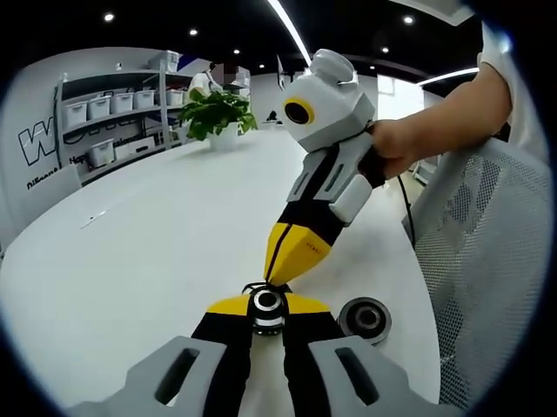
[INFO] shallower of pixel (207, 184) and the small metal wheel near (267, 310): the small metal wheel near (267, 310)
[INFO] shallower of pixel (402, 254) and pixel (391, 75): pixel (402, 254)
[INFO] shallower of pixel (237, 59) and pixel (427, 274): pixel (427, 274)
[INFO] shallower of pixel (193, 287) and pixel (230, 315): pixel (230, 315)
